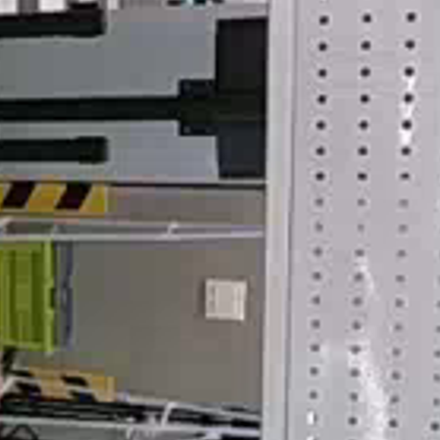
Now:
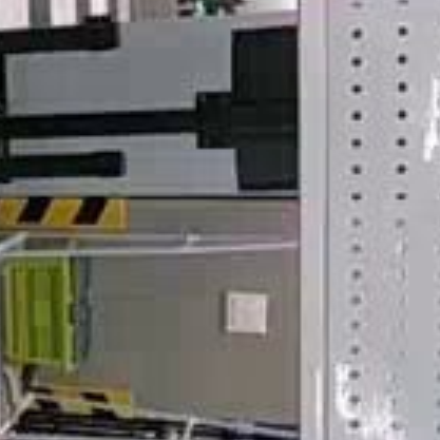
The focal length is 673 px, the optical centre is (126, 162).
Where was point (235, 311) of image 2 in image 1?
[214, 299]
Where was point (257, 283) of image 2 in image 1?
[236, 270]
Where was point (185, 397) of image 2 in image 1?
[163, 382]
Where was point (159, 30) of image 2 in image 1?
[146, 17]
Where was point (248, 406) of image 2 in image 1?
[225, 393]
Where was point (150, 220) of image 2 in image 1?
[132, 206]
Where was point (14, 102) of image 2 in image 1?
[0, 87]
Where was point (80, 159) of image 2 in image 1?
[65, 144]
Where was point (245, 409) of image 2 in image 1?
[222, 396]
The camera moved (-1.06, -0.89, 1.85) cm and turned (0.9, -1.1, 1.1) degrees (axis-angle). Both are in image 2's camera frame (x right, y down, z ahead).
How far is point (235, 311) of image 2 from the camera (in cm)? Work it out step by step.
In image 1: (214, 299)
Lens distortion: small
Without the rotation = (214, 299) rotated by (-0.9, 1.1, -1.1) degrees = (230, 309)
Disparity in x = 230 − 235 = -5 px, too small to triangulate
Depth ≈ 200.7 cm
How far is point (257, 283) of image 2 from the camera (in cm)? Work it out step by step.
In image 1: (236, 270)
Lens distortion: small
Without the rotation = (236, 270) rotated by (-0.9, 1.1, -1.1) degrees = (252, 279)
Disparity in x = 252 − 257 = -5 px, too small to triangulate
Depth ≈ 200.1 cm
